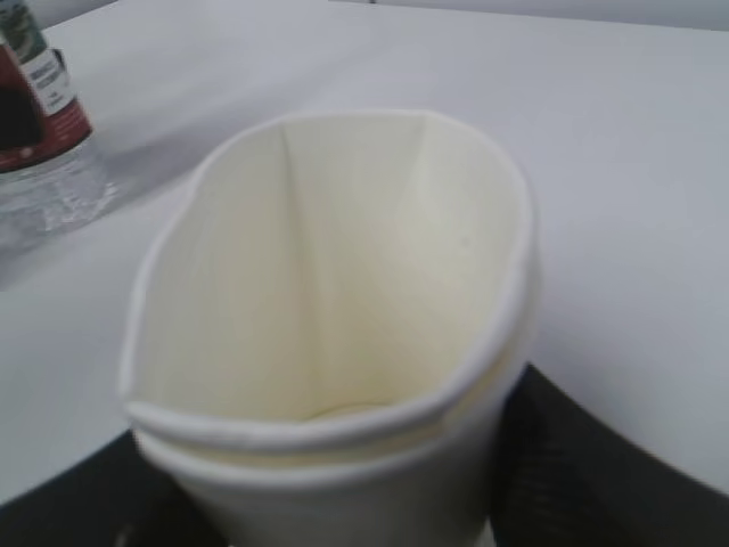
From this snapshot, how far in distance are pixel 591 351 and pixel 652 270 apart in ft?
0.133

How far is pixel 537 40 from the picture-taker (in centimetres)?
34.9

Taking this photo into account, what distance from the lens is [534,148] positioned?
0.255 meters

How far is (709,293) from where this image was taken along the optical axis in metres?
0.172

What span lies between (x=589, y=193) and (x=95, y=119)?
353 mm

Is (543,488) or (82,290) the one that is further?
(82,290)

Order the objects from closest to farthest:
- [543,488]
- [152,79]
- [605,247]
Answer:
1. [543,488]
2. [605,247]
3. [152,79]

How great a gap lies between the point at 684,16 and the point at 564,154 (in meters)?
0.166

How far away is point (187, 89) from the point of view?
420 millimetres

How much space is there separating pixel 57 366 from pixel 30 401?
0.052ft

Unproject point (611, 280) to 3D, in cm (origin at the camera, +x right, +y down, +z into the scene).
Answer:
(8.0, 0.9, 18.4)

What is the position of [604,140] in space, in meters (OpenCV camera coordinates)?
(0.104, -0.049, 0.248)

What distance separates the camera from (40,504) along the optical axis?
6.4cm

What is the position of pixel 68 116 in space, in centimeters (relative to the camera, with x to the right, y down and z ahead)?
(-15.1, -6.9, 28.5)

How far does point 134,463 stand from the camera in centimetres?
7.3

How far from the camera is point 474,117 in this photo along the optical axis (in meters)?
0.290

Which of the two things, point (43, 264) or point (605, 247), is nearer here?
point (605, 247)

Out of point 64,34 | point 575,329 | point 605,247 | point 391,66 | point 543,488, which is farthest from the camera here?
point 64,34

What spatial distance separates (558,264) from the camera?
0.637 ft

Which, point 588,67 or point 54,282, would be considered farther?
point 588,67

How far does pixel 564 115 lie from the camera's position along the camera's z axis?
27.2cm

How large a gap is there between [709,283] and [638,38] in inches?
7.96

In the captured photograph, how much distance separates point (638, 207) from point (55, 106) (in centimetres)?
26.9
